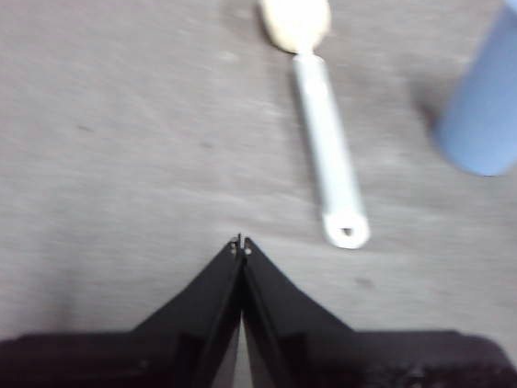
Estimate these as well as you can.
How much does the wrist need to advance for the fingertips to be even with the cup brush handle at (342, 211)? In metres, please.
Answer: ~0.102 metres.
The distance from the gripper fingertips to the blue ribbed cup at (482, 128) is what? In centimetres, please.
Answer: ~23.2 centimetres.
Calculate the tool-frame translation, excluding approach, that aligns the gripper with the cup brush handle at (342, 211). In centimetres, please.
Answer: Right 5.5 centimetres and down 3.2 centimetres.
